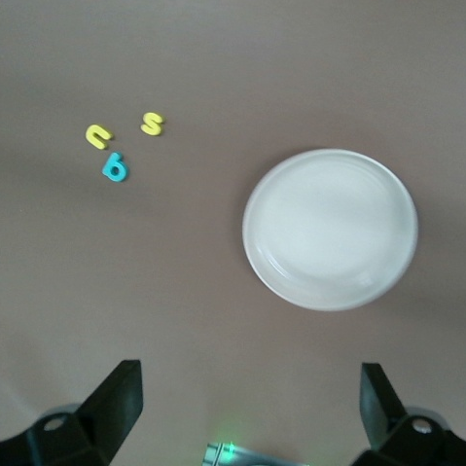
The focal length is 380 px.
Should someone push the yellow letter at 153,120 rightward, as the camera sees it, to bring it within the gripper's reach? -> yes
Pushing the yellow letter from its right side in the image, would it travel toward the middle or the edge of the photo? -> the edge
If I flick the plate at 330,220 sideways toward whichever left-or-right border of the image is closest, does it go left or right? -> right
